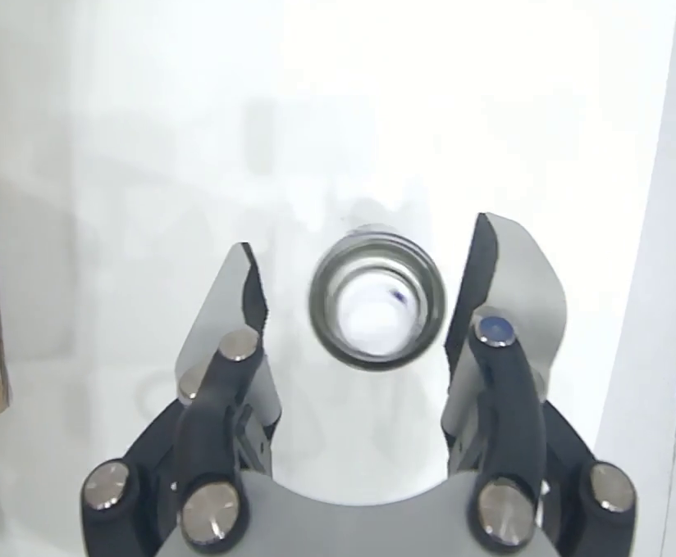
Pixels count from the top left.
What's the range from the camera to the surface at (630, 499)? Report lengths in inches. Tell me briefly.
Approximately 2.6 inches.
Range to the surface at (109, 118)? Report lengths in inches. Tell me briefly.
Its depth is about 8.1 inches.
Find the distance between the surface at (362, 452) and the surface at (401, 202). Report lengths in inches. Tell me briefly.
About 5.4 inches apart.
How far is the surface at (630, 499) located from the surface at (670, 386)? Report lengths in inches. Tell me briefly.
Roughly 37.3 inches in a straight line.
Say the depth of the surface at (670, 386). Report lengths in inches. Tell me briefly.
Looks like 29.9 inches.
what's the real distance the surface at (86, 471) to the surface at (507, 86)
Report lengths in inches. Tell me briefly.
approx 12.4 inches
